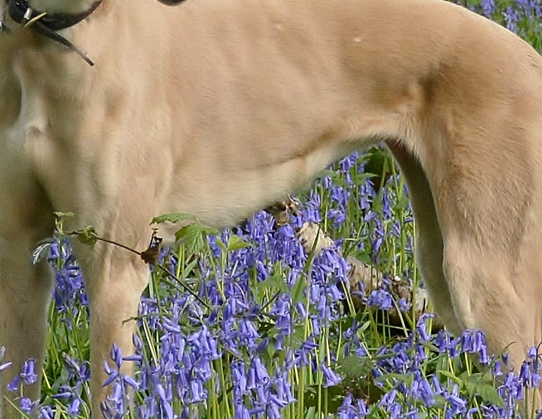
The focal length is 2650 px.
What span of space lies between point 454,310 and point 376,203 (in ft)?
9.37

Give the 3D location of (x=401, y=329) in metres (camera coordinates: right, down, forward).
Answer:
(0.49, 0.45, 9.90)

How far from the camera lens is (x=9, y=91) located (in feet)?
23.5

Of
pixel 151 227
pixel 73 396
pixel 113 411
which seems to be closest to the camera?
pixel 113 411

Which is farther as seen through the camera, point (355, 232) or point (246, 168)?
point (355, 232)

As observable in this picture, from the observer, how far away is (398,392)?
18.7 ft

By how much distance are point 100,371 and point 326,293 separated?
63 cm

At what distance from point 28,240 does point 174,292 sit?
53 centimetres

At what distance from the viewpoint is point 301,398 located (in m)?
6.14

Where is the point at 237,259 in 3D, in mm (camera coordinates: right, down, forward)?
(-102, 152, 8111)

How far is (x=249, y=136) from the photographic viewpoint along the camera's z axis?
8.22 metres

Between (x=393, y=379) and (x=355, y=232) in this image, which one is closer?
(x=393, y=379)

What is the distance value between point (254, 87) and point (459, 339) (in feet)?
6.95

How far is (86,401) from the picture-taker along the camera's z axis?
7.27m

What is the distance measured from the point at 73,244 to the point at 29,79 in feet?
1.50

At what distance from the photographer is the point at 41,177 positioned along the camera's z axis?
698cm

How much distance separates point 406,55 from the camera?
8.15m

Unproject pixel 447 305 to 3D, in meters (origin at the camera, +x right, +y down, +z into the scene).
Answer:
(0.57, 0.31, 8.62)

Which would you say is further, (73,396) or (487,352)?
(487,352)

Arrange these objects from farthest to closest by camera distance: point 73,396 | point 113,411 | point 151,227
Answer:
1. point 151,227
2. point 73,396
3. point 113,411

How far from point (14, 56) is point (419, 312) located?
2.44 meters

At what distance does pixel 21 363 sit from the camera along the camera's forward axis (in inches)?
291

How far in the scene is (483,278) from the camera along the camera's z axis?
7.70 m
